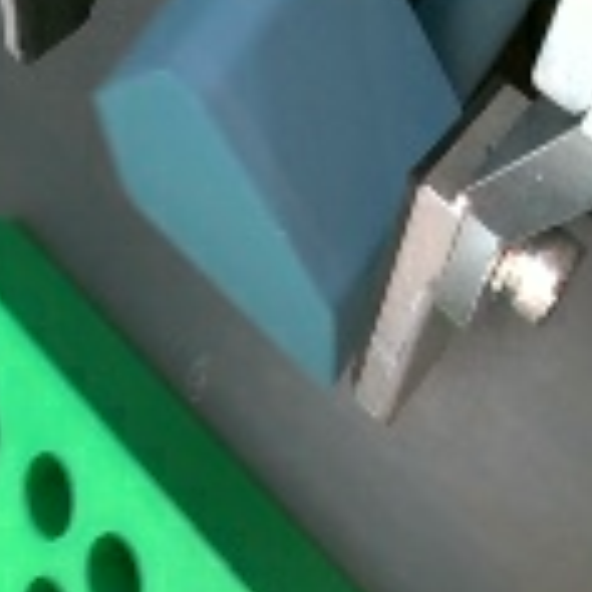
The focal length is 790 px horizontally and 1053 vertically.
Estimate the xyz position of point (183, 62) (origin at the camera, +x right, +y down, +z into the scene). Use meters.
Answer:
(-0.019, -0.029, 0.131)

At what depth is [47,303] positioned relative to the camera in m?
0.280

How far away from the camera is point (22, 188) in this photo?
1.042 feet

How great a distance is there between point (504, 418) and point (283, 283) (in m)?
0.116

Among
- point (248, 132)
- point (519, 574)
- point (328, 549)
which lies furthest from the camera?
point (328, 549)

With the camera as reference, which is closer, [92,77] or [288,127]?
[288,127]

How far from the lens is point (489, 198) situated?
113mm

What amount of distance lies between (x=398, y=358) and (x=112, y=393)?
0.496 feet

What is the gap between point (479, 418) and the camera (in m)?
0.247

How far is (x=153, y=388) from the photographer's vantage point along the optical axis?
0.918ft

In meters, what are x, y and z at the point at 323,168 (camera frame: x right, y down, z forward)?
(0.004, -0.017, 0.142)

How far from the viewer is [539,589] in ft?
0.790

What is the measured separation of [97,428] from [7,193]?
0.118 metres

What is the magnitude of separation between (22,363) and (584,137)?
0.653 feet

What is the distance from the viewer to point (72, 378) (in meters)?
0.251

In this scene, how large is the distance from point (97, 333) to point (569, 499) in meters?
0.161

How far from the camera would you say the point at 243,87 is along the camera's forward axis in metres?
0.133

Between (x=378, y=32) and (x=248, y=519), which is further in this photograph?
(x=248, y=519)

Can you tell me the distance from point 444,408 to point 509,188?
0.477 feet

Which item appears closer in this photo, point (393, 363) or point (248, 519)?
point (393, 363)

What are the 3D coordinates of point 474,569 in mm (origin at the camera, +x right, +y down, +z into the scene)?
(53, 62, 248)

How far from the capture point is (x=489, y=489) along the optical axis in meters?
0.246

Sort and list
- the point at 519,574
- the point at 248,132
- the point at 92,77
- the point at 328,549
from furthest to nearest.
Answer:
the point at 92,77 → the point at 328,549 → the point at 519,574 → the point at 248,132
